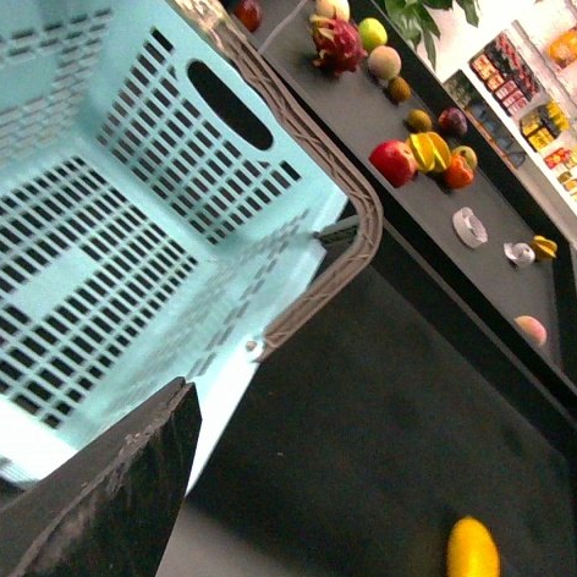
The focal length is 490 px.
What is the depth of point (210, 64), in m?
0.453
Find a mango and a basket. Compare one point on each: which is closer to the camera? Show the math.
Mango: pixel (472, 554), depth ~ 61.9 cm
Basket: pixel (88, 232), depth ~ 48.4 cm
Depths: 48.4 < 61.9
Closer: basket
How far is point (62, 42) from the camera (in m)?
0.372
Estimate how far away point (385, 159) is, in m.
0.971
